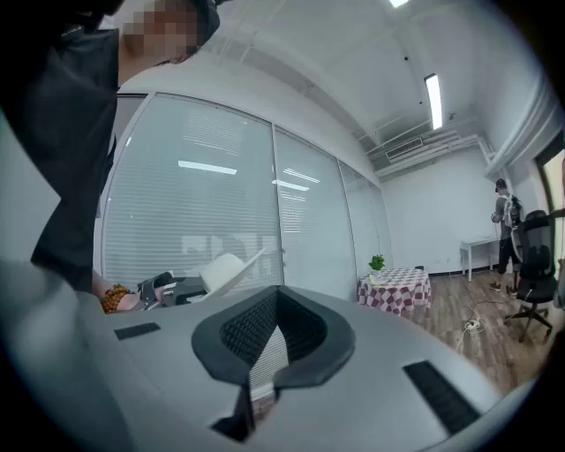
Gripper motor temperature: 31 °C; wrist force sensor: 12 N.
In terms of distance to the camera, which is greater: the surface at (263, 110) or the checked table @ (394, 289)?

The surface at (263, 110).

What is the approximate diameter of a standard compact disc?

About 12 centimetres

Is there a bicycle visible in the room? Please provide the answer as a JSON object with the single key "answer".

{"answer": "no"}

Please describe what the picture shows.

The picture shows a fisheye view of an indoor room with glass partitions, a person in dark clothing close by on the left, and, farther away, a checked tablecloth, a green plant, an office chair and another person standing.

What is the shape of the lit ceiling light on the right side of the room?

Long and rectangular

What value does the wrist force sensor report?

The wrist force sensor reports 12 N.

